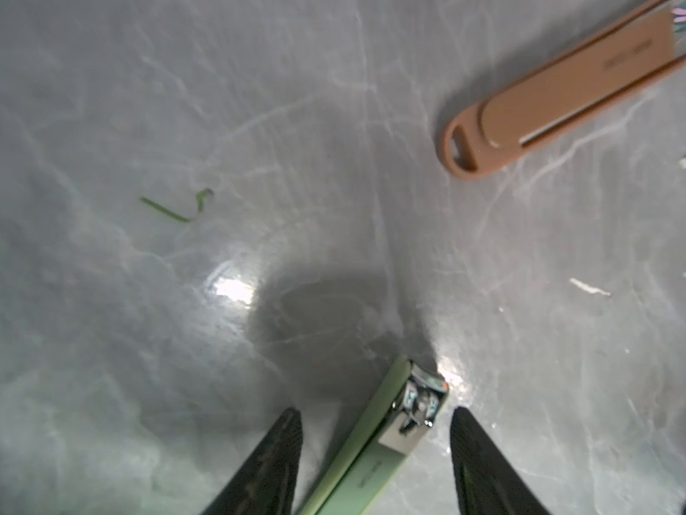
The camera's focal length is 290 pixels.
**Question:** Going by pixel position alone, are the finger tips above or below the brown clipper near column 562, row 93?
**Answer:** In the image, the finger tips are below the brown clipper near column 562, row 93.

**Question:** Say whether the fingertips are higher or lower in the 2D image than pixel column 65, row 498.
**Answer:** In the 2D image, the fingertips appear higher than pixel column 65, row 498.

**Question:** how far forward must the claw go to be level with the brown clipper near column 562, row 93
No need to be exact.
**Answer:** Roughly 3 centimetres ahead of the tips.

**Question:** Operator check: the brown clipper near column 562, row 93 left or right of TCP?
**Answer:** Right, as far as I can tell.

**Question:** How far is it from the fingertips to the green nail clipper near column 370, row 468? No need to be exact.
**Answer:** Roughly 2 centimetres.

